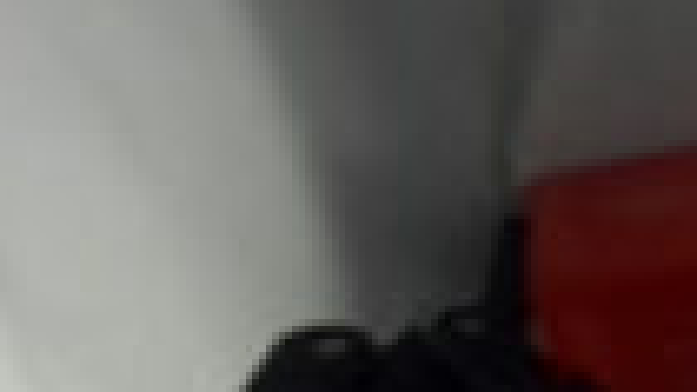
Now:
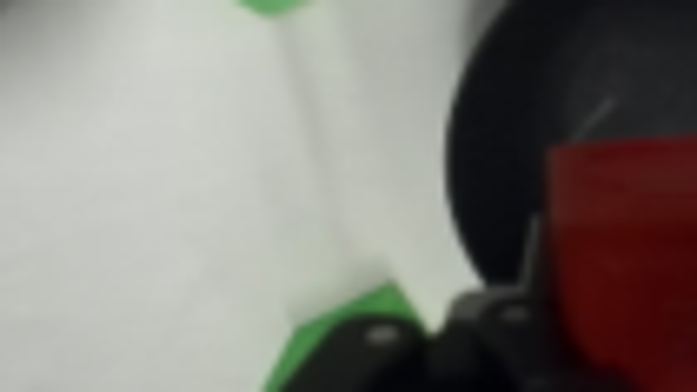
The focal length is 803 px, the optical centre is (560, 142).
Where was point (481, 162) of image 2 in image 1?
out of view
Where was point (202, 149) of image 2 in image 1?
out of view
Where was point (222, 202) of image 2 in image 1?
out of view
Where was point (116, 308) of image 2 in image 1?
out of view
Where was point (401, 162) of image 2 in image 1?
out of view
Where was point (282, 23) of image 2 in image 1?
out of view
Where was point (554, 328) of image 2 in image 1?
on the gripper
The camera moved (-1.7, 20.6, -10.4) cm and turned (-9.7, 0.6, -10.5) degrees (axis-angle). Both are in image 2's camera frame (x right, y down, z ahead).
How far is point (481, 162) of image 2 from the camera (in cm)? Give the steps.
Match in image 1: out of view, so can't triangulate
Depth by eye ≈ 29.3 cm
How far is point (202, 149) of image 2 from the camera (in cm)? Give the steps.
Match in image 1: out of view, so can't triangulate
Depth by eye ≈ 34.2 cm
